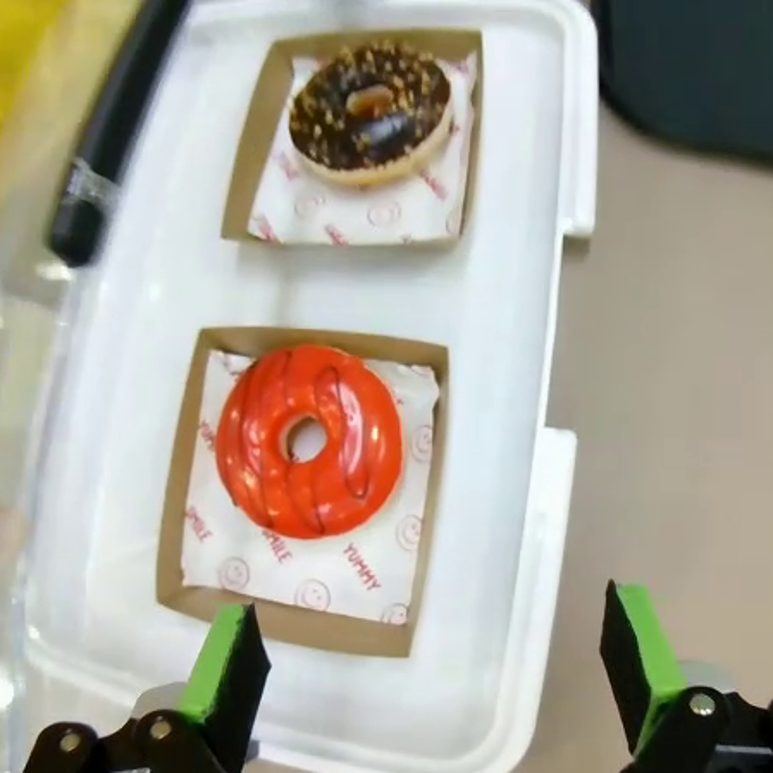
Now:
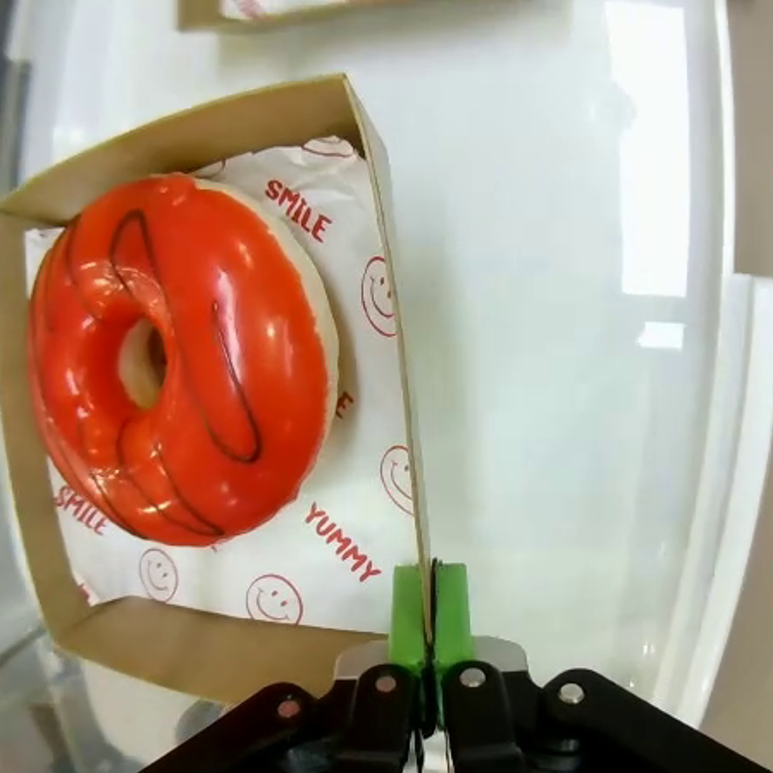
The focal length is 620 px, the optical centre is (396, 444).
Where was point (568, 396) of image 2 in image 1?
[440, 505]
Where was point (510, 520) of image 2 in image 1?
[397, 587]
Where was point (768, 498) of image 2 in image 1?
[577, 579]
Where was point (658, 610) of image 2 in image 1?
[499, 656]
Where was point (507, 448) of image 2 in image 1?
[397, 537]
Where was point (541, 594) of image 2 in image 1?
[416, 643]
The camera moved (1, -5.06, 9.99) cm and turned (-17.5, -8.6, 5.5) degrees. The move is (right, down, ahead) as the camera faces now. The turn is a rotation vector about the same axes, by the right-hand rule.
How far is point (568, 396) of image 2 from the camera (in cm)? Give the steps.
Match in image 1: (440, 505)
Lens distortion: small
With the camera's turn undone = (440, 505) rotated by (17.5, 8.6, -5.5) degrees = (534, 303)
Shift in y = 303 - 396 = -93 px
Pixels from centre = 303 - 444 = -141 px
Depth = (focal length * move down - pixels from centre * move ahead) / shift = (620 * (-5.06) - (-141) * 9.99) / (-93) = (-3137.2 - (-1408.59)) / (-93) = -1728.61 / (-93) = 18.6 cm
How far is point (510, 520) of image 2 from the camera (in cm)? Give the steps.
Match in image 1: (397, 587)
Lens distortion: small
With the camera's turn undone = (397, 587) rotated by (17.5, 8.6, -5.5) degrees = (495, 390)
Shift in y = 390 - 520 = -130 px
Pixels from centre = 390 - 444 = -54 px
Depth = (focal length * move down - pixels from centre * move ahead) / shift = (620 * (-5.06) - (-54) * 9.99) / (-130) = (-3137.2 - (-539.46)) / (-130) = -2597.74 / (-130) = 20.0 cm
